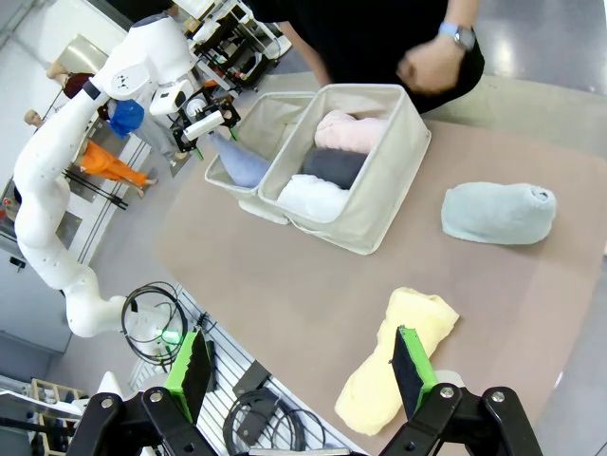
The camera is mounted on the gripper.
Which is closer to the camera if you compare the surface at (321, 191) and the surface at (564, 391)? the surface at (321, 191)
Which is closer to the camera if you compare the surface at (174, 71) and the surface at (142, 261)? the surface at (174, 71)
Which is closer to the camera if you compare the surface at (524, 175) and the surface at (430, 201)? the surface at (524, 175)
Let me know the depth of the surface at (328, 203). Give it in inches. 23.2 in
